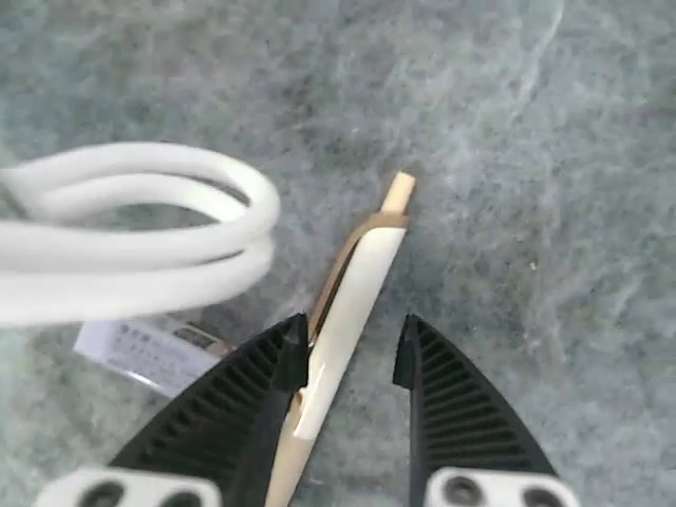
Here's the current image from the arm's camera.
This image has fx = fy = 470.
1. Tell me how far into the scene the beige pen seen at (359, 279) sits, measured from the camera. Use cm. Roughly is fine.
13cm
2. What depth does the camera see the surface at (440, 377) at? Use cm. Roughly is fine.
10cm
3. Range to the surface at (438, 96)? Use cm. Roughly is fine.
13cm
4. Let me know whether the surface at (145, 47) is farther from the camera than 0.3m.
no
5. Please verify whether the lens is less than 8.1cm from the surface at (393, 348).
no
